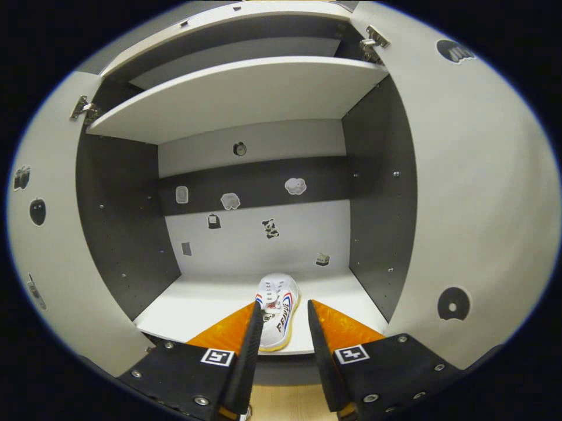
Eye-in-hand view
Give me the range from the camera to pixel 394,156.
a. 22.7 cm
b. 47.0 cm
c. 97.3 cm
a. 22.7 cm
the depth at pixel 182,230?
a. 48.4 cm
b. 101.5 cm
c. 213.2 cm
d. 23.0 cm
a. 48.4 cm
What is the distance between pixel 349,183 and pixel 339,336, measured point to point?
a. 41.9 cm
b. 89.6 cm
a. 41.9 cm
